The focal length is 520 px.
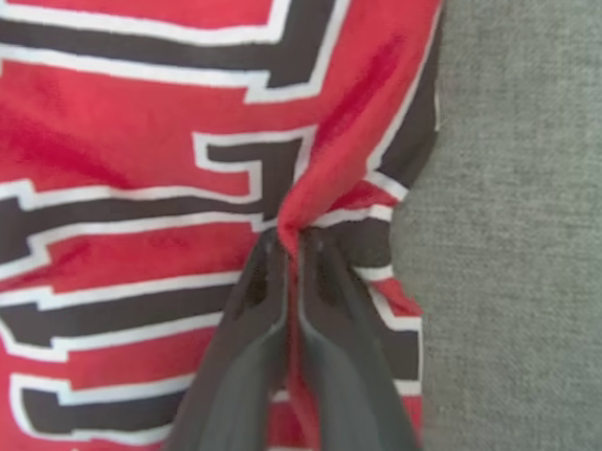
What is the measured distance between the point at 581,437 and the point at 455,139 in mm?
59

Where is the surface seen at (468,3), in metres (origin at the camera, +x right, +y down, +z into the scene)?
(0.031, -0.041, 0.093)

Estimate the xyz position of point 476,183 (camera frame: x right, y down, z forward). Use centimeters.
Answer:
(3.3, -0.8, 9.5)

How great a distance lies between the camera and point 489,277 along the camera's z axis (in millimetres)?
96

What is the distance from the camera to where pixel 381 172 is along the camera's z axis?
94 millimetres

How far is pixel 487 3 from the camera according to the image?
9.2 cm

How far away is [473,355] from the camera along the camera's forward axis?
3.85 inches

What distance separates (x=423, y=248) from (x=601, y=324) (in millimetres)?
34

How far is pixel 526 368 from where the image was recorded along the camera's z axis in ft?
0.32

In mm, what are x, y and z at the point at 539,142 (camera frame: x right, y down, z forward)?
(43, -15, 91)

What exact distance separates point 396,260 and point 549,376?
0.113ft

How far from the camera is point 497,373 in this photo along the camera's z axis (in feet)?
0.32

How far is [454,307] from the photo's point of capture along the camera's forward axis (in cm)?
9.8

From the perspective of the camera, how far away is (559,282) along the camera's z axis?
93 millimetres

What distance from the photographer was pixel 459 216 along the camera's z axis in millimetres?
96
